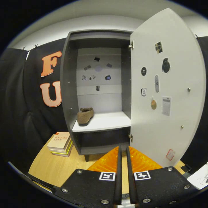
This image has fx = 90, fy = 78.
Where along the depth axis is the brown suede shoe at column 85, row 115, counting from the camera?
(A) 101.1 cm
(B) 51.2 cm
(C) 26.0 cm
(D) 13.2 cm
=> B
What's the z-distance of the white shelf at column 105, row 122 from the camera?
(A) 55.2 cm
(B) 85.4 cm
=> A
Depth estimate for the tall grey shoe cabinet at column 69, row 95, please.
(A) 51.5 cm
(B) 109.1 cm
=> A
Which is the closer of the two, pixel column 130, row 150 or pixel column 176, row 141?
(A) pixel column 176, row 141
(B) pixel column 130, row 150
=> B
